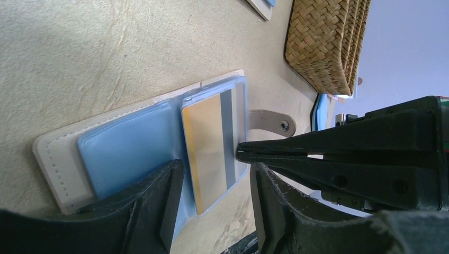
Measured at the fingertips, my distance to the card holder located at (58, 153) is 8.4 cm.
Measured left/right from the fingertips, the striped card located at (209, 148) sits 0.6 cm left.
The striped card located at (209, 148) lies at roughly 16.6 cm from the camera.
